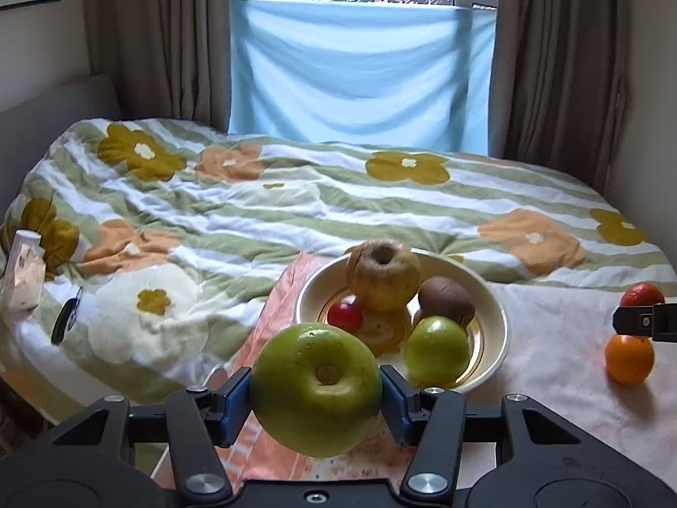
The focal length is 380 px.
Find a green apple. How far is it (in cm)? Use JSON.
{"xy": [317, 388], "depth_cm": 12.4}
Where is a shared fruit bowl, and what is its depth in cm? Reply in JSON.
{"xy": [488, 331], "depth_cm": 33.1}
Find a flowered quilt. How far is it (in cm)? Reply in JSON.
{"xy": [176, 226], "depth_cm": 93.2}
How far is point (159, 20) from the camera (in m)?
1.132
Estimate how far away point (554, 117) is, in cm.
119.3
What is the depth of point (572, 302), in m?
0.381
